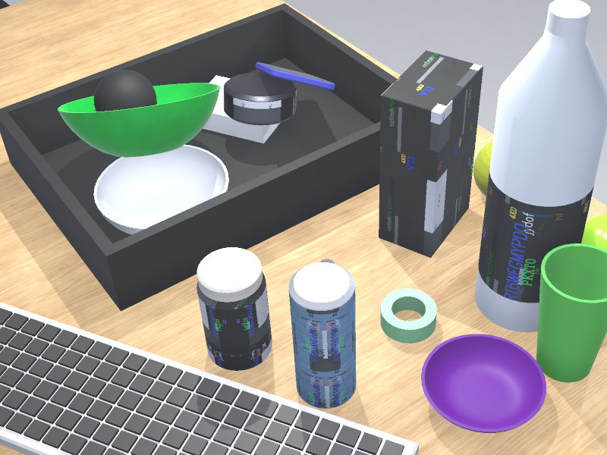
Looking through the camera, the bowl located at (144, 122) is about 90.8cm away.
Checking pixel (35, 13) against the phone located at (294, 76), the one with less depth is the phone located at (294, 76).
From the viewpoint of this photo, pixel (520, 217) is 75.3cm away.
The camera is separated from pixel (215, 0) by 135.4cm.
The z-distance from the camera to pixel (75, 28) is 131.0cm.
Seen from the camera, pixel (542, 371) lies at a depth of 80.4cm.
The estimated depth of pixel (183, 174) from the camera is 101.6cm.
